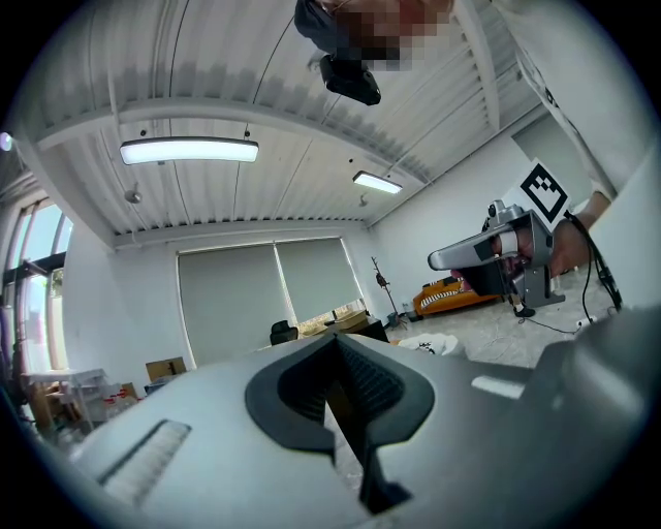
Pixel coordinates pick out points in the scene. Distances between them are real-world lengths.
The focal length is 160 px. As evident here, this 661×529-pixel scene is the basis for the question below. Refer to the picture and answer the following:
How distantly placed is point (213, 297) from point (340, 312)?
2348 millimetres

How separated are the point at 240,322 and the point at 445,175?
15.978 feet

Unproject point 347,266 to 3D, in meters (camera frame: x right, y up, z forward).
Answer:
(0.340, -0.100, 3.697)

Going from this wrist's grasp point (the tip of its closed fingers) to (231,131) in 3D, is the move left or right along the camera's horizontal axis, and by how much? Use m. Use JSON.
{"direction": "left", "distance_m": 0.941}

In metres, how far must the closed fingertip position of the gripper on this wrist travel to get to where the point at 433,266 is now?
0.136

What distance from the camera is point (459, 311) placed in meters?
2.518

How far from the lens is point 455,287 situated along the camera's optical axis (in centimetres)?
266.8

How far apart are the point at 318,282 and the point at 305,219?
133.2 centimetres

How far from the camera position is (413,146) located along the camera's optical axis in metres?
1.885

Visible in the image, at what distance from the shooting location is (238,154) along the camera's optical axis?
0.995m

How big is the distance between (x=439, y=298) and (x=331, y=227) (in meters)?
2.786

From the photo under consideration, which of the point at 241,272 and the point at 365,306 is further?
the point at 365,306

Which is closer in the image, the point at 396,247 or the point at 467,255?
the point at 467,255

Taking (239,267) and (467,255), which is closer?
(467,255)

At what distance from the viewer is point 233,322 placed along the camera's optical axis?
2.050 m

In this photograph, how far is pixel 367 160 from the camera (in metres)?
2.021

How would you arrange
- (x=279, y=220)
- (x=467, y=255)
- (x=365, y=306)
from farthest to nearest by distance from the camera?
(x=365, y=306)
(x=279, y=220)
(x=467, y=255)

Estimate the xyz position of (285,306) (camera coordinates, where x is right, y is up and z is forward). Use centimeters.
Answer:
(-83.5, -78.1, 260.6)

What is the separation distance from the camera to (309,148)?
5.097 feet

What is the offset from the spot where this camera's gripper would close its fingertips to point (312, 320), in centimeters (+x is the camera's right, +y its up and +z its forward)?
(-39.6, -104.5, 266.5)

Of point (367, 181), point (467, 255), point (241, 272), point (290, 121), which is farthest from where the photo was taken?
point (241, 272)

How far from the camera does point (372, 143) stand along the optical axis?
172.1 cm

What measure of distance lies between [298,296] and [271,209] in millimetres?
1600

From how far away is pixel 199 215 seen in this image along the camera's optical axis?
71.03 inches

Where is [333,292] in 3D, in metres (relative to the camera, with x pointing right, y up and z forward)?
(-0.004, -0.652, 3.219)

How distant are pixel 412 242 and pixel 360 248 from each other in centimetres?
128.8

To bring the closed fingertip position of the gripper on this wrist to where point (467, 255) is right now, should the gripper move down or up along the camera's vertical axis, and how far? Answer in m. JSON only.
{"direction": "up", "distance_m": 0.060}
